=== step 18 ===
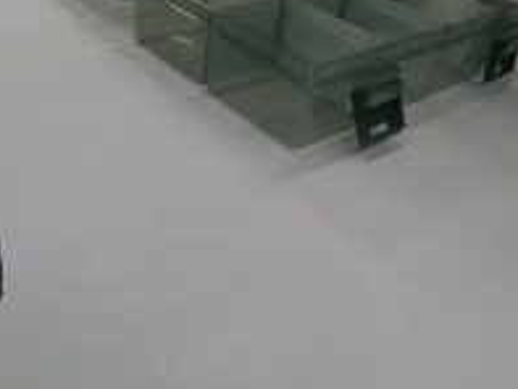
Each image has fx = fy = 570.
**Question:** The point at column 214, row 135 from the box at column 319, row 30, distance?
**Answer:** approximately 74 mm

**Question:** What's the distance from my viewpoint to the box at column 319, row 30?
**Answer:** approximately 269 mm

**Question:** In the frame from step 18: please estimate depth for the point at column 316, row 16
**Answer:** approximately 268 mm

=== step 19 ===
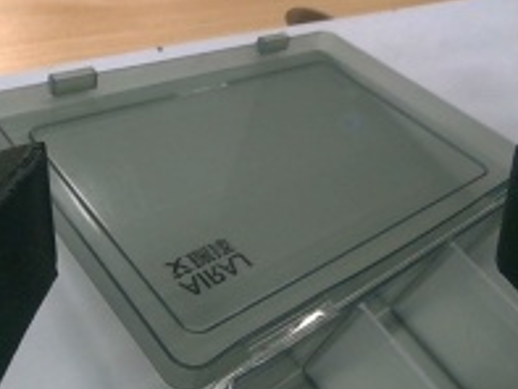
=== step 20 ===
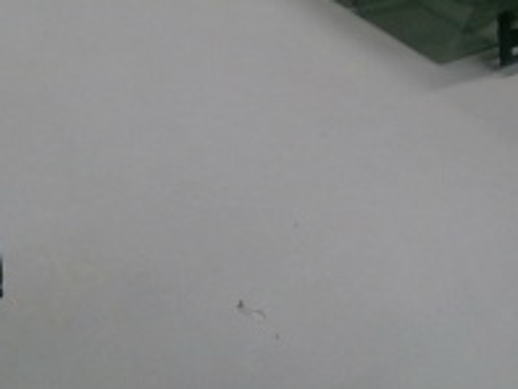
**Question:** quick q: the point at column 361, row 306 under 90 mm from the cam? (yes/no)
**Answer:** no

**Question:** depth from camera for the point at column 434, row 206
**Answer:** approximately 203 mm

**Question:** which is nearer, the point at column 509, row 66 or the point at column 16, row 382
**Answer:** the point at column 16, row 382

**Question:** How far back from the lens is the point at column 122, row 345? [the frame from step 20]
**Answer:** approximately 144 mm

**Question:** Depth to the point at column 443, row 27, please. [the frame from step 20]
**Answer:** approximately 270 mm

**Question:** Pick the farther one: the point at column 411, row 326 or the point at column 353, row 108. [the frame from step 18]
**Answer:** the point at column 353, row 108

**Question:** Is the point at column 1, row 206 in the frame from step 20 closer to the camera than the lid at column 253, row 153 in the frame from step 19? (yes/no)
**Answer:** yes

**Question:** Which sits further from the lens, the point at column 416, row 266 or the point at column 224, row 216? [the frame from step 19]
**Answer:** the point at column 224, row 216

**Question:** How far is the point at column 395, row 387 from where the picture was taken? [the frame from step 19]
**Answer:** approximately 159 mm

